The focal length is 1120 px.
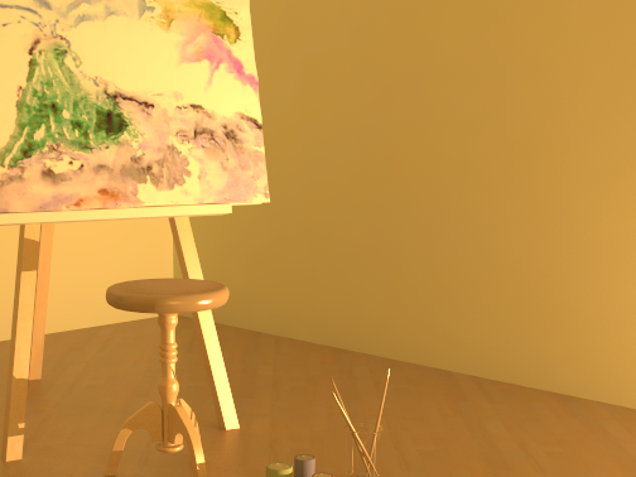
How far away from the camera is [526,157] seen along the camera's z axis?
4.26m

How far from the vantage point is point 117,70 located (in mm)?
3520

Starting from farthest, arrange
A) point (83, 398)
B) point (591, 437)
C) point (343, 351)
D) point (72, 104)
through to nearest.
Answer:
point (343, 351), point (83, 398), point (591, 437), point (72, 104)

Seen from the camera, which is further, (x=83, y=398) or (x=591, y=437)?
(x=83, y=398)

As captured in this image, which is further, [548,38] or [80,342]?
[80,342]

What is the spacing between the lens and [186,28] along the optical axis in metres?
3.66

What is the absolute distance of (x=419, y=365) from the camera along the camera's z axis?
4663 mm

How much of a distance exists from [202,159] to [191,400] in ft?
3.06

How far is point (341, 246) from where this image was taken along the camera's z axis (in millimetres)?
4929

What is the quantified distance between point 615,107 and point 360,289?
1373 millimetres

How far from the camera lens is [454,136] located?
14.7 feet

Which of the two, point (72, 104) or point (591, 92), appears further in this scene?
point (591, 92)

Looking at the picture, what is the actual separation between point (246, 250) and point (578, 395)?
5.98ft

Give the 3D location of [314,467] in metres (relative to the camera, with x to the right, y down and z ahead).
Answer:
(-0.01, 0.65, 3.18)

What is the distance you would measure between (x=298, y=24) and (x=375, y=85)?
524mm

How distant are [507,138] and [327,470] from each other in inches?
64.3

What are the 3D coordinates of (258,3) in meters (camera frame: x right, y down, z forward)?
(-0.28, -1.07, 5.17)

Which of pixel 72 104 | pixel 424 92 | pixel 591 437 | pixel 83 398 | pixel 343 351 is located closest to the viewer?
pixel 72 104

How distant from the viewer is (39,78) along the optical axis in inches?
133

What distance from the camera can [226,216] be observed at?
543cm

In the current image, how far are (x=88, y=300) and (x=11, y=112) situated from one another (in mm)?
2164

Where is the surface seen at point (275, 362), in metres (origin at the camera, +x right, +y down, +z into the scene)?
(-0.18, 0.52, 4.67)

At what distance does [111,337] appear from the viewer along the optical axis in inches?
203
